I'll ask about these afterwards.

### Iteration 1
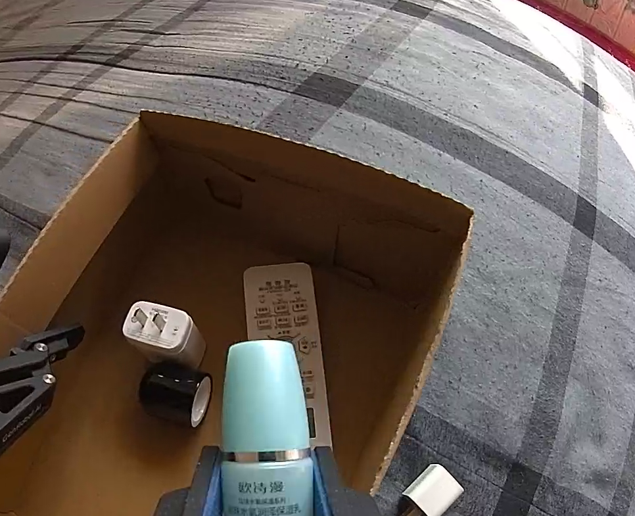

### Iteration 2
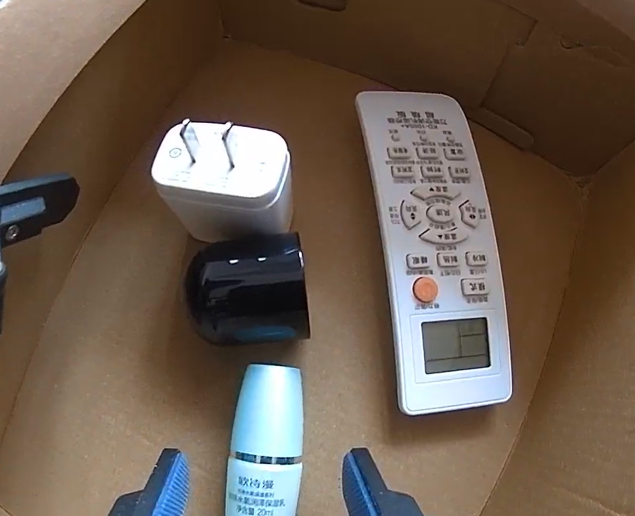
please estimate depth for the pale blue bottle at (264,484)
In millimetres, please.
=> About 115 mm.
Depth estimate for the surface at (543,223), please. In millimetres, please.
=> About 175 mm.
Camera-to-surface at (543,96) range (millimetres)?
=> About 155 mm.
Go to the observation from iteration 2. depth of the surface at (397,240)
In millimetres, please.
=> About 148 mm.
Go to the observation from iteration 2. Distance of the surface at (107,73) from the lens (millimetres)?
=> About 129 mm.
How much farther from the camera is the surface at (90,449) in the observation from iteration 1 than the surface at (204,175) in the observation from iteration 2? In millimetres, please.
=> 107 mm.
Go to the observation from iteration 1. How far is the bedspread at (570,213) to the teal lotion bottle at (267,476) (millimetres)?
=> About 408 mm.
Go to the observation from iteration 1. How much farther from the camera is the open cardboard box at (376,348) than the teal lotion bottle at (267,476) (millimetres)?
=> About 187 mm.
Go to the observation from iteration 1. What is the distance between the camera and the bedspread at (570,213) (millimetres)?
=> About 367 mm.
